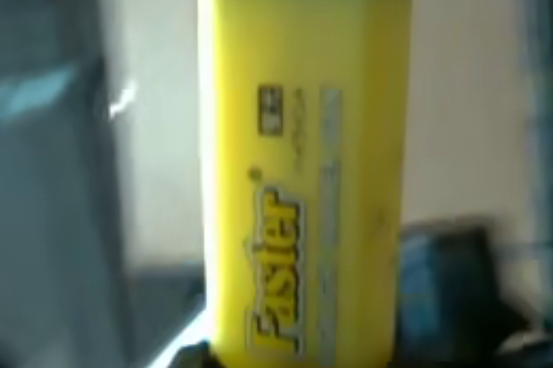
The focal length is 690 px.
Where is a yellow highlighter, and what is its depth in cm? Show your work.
Position in the image: (300, 175)
Opposite edges: (203, 203), (398, 203)
Size in pixels = 398 − 203 = 195 px
True size ≈ 2.4 cm
Depth = focal length × true size / size in pixels = 690 × 2.4 / 195 = 8.5 cm
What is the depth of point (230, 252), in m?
0.083
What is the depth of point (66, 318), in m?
1.175
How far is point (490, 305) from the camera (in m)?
0.338
